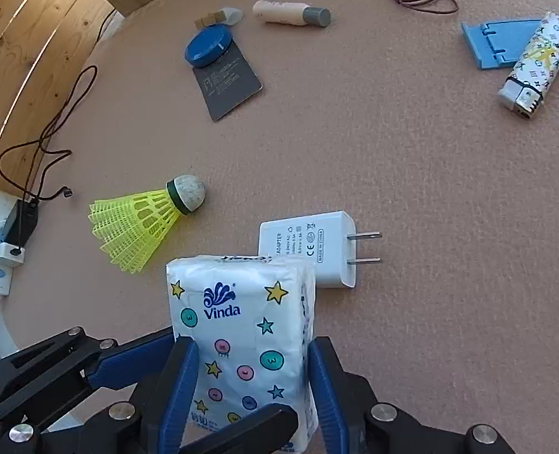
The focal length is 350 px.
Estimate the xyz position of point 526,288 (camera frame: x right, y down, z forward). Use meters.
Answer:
(0.115, 0.025, 0.128)

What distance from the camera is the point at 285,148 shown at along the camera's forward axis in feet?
0.72

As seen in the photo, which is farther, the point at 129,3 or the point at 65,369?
the point at 129,3

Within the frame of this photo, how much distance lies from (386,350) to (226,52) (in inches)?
10.83

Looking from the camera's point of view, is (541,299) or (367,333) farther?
(367,333)

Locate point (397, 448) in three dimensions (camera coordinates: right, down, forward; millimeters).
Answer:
(27, 47, 61)

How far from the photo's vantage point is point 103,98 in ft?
1.35

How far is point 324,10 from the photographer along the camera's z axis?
0.23 m

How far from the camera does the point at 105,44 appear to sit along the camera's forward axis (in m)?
0.50

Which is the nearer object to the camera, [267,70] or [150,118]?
[267,70]

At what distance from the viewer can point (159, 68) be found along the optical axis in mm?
347

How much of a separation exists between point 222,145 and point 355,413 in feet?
0.71

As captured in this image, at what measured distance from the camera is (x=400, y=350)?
15.0 centimetres

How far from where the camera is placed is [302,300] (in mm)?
108

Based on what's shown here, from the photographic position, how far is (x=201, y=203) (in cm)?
24.0

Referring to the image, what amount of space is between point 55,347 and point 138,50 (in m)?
0.41

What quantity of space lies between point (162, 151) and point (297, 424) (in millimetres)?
258
